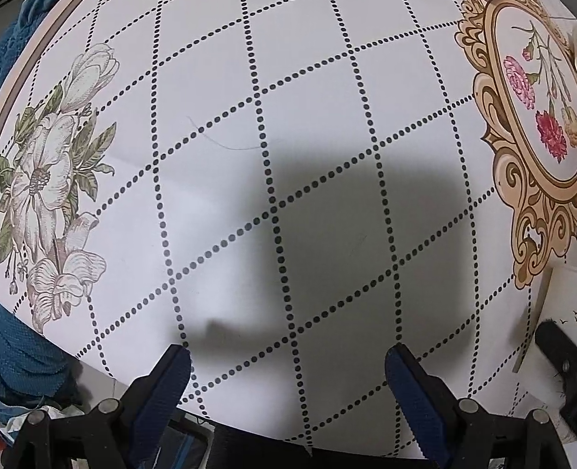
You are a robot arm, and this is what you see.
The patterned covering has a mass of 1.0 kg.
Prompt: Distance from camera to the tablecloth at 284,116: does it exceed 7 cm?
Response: yes

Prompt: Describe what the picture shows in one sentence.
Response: A white covering patterned with dotted diamonds, flowers and an ornate scrollwork frame is seen from above, with dark gripper parts along the bottom edge and blue fabric at the left.

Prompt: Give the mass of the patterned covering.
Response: 1.0 kg

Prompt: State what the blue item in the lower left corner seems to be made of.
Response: Fabric

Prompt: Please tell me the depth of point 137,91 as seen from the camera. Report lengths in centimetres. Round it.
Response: 14

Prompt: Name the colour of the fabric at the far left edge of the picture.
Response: Blue

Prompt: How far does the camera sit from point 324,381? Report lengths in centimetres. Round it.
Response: 14

